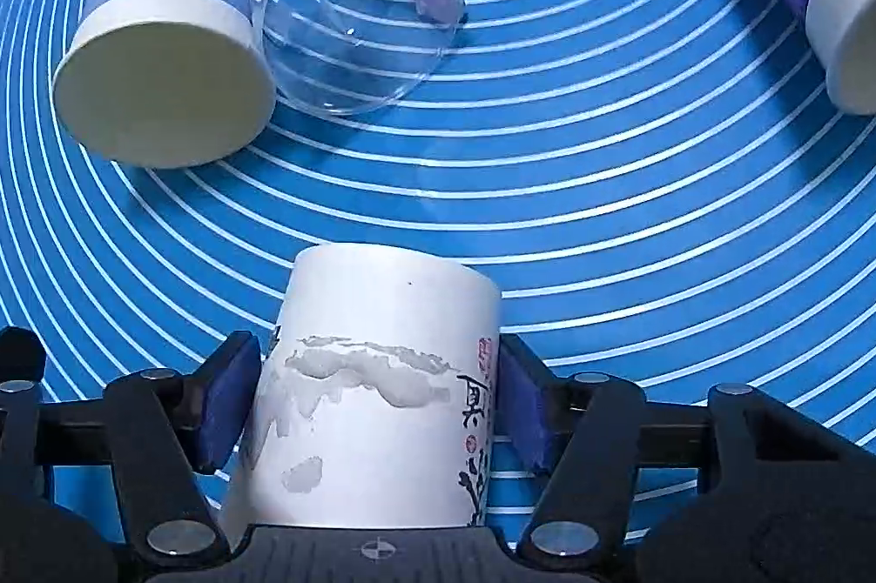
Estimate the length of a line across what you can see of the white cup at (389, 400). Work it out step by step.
True size ≈ 4.5 cm
Opposite edges: (256, 389), (492, 409)
Size in pixels = sqrt((492 - 256)^2 + (409 - 389)^2) = 237 px
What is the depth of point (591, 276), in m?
0.166
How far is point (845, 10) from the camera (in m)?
0.112
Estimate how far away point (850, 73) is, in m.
0.126
